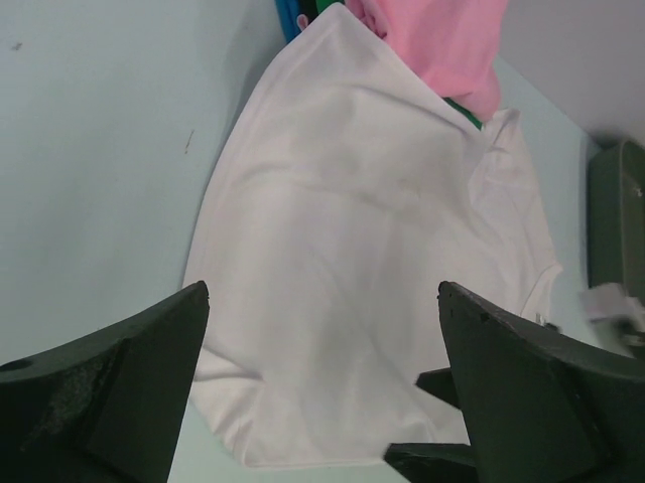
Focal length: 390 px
Q: What is the distance between the camera and pixel 287,340?
A: 379 mm
Q: How much further away from here is pixel 474,212 than pixel 269,300?
A: 175 mm
Q: the depth at pixel 357,78?
A: 338 mm
Q: Pixel 90,28: less than 100 mm from camera? (yes/no)
A: No
Q: In this photo, does pixel 375,142 lie less than 200 mm from the point the shot was taken from? (yes/no)
A: No
Q: Let me know the depth of pixel 250,334.
A: 360 mm
Q: I need the actual distance from pixel 357,78 to pixel 474,212, not the on-screen one.
A: 295 mm
